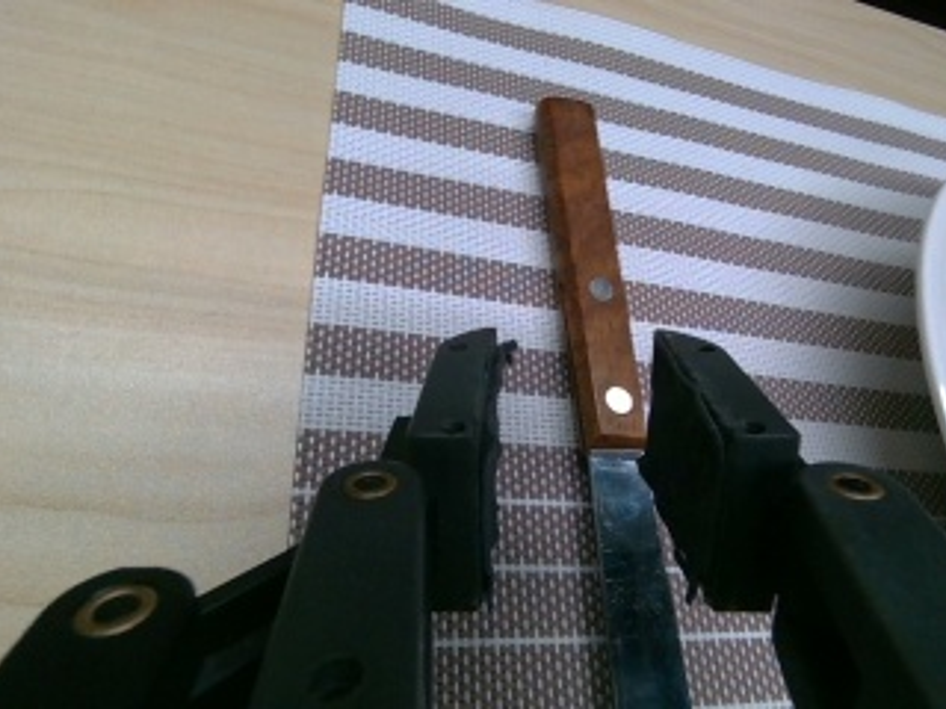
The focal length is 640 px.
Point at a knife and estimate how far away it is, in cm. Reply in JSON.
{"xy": [645, 663], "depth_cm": 11.5}
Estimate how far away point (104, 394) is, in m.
0.11
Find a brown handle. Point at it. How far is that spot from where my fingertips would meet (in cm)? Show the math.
Where the fingertips would meet: pixel (578, 397), depth ≈ 11.4 cm
Brown handle: pixel (577, 202), depth ≈ 15.6 cm
Forward = object depth - fingertip depth = 15.6 - 11.4 = 4.2 cm
Right of the fingertips ≈ 0.4 cm
Down from the fingertips ≈ -4.5 cm
Total distance = √(forward² + right² + down²) = √(4.2² + 0.4² + (-4.5)²) = 6.2 cm
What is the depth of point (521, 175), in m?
0.17
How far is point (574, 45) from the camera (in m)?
0.20
